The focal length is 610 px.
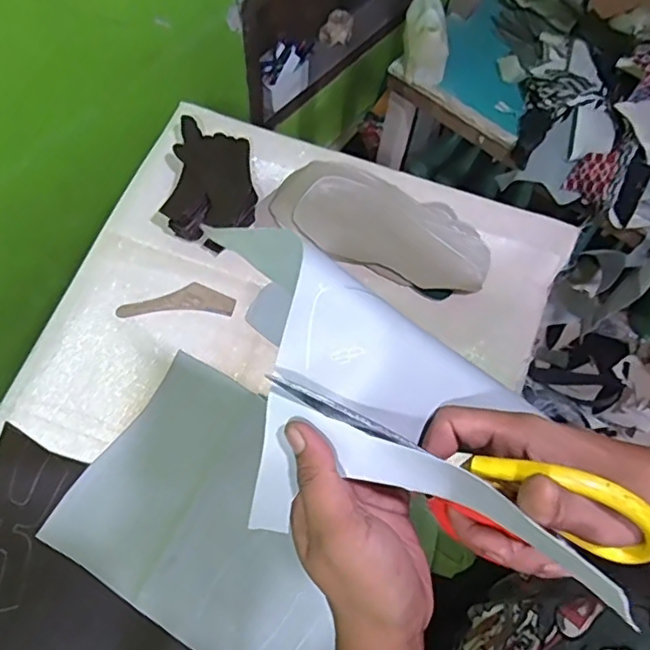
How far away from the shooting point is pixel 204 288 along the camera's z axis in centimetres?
80.5

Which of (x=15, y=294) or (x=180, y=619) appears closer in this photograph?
(x=180, y=619)

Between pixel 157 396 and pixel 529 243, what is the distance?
1.762ft

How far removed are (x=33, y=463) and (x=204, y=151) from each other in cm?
45.4

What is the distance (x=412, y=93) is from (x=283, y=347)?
3.044 ft

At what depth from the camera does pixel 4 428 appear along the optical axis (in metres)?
0.71

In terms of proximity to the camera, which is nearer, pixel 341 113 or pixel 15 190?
pixel 15 190

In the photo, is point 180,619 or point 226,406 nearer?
point 180,619

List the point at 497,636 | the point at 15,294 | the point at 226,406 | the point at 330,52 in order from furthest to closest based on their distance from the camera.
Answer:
1. the point at 330,52
2. the point at 15,294
3. the point at 226,406
4. the point at 497,636

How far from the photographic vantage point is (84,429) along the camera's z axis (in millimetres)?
719

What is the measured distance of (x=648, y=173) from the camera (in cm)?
98.5

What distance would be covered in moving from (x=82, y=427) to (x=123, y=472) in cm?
8.7

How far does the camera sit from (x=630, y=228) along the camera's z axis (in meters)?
1.01

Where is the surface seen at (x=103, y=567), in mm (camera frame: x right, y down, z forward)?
(-243, 265, 637)

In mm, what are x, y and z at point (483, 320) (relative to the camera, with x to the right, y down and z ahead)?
(209, -3, 812)

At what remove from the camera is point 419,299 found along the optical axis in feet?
2.68

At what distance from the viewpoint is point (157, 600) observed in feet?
2.05

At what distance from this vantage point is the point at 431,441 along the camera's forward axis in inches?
13.84

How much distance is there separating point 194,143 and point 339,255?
24.7cm

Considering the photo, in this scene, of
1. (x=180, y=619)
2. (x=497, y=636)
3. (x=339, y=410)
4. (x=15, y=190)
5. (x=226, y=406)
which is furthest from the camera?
(x=15, y=190)

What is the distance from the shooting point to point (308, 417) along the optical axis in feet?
1.06

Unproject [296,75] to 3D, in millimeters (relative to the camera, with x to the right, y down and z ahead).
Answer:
(-67, -569, 1451)

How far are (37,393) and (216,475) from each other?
0.26 metres
